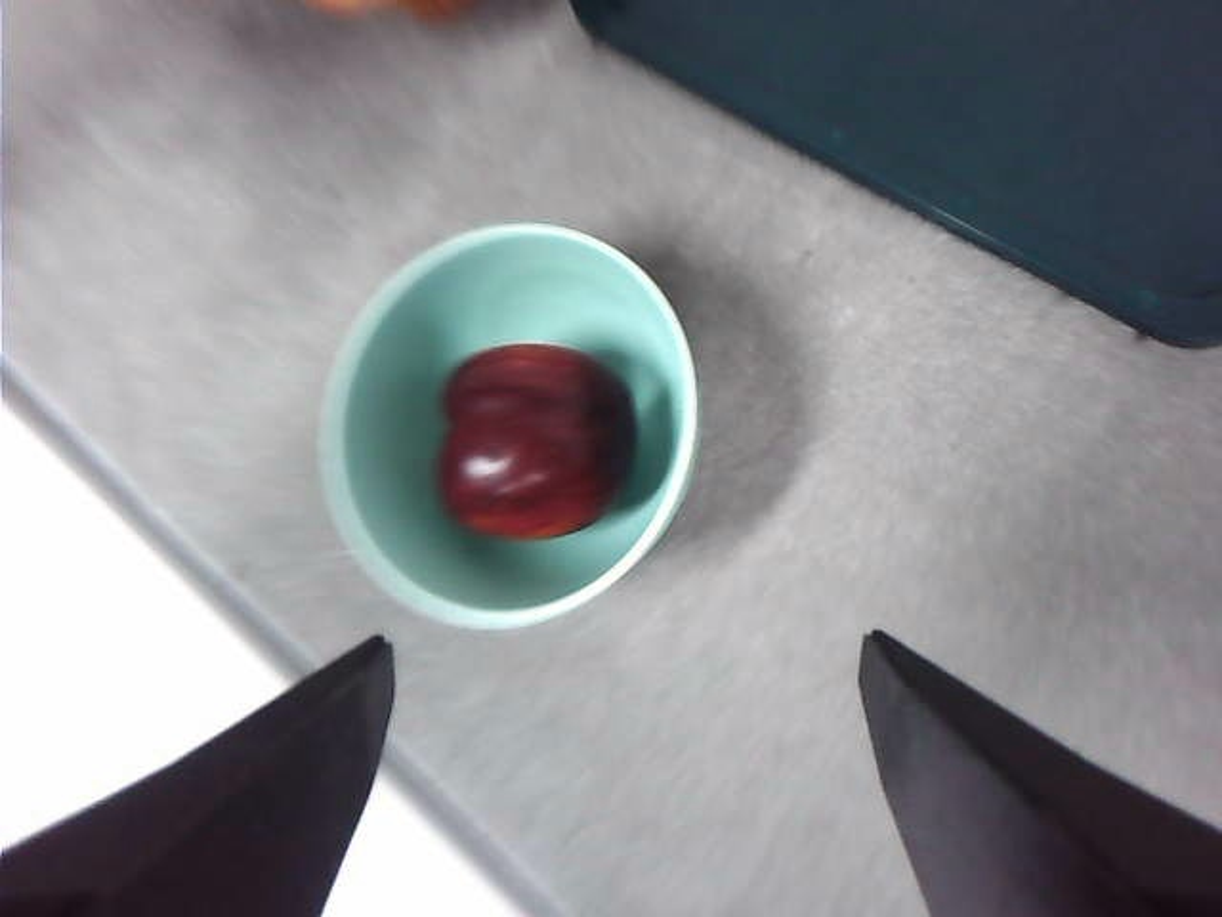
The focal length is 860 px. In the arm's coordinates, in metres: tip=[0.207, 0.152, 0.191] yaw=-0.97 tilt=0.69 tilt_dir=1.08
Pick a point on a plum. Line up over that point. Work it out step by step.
Plum: at (533, 438)
Where the gripper would land: (807, 659)
Gap right in the image ≈ -0.069 m
Gap up in the image ≈ 0.063 m
Image right, in the arm's axes = (cos(yaw), sin(yaw)) = (cos(-0.97), sin(-0.97)) = (0.565, -0.825)
Image up, in the arm's axes = (-sin(yaw), cos(yaw)) = (0.825, 0.565)
Move = gap right × image right + gap up × image up = -0.069 × (0.565, -0.825) + 0.063 × (0.825, 0.565) = (0.013, 0.093) m
New position = tip + move = (0.207, 0.152) + (0.013, 0.093) = (0.220, 0.245) m
Distance to move = √(0.013² + 0.093²) = 0.094 m
Lined up to begin with (within 0.02 m)? 0.094 ≥ 0.02, so no
